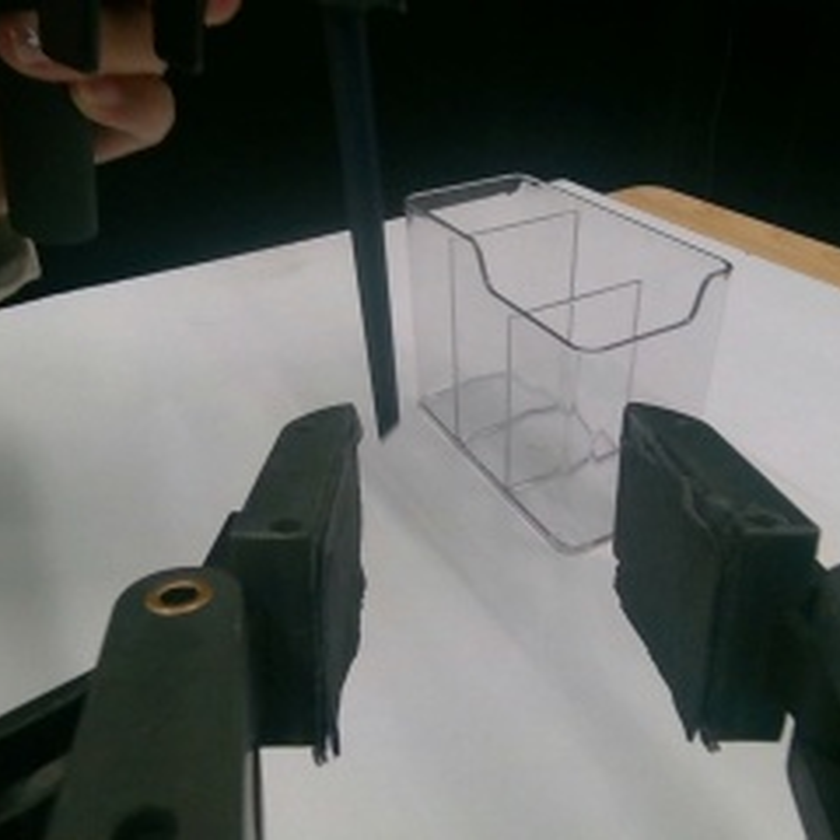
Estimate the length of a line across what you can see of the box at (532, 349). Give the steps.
Real size ≈ 11.6 cm
Endpoints: (476, 467), (601, 209)
Size in the image = √((601 - 476)² + (467 - 209)²) = 287 px
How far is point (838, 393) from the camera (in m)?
0.364
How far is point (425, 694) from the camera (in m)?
0.234
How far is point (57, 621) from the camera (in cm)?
26.5
